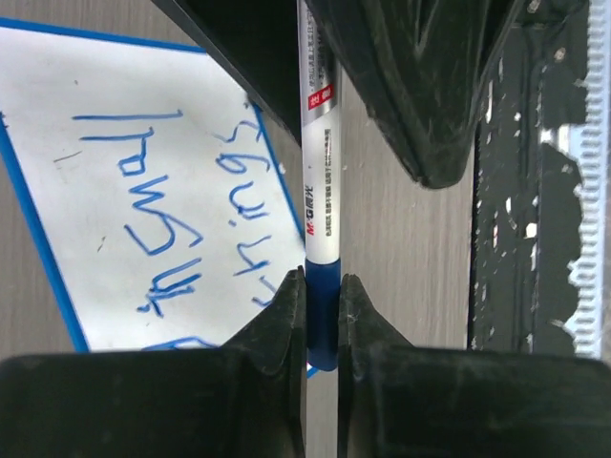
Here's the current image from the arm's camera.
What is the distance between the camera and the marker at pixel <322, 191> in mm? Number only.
111
